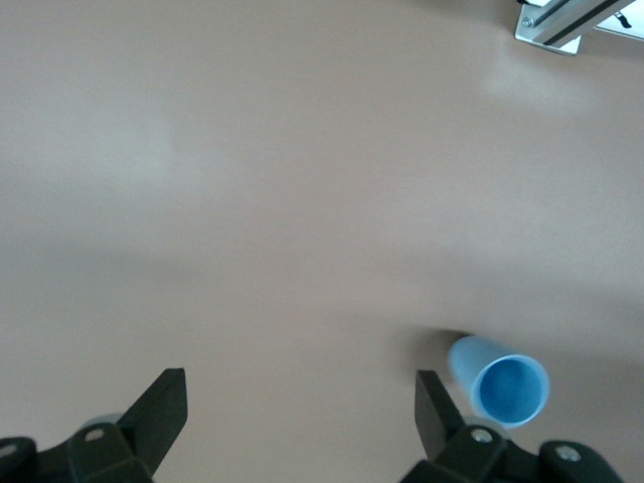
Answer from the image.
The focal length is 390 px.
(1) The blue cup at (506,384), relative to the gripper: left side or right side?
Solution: Right, judging by the image.
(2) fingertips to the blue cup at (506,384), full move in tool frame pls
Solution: Go 8.7 inches to the right, 4.9 inches down and 11.0 inches forward.
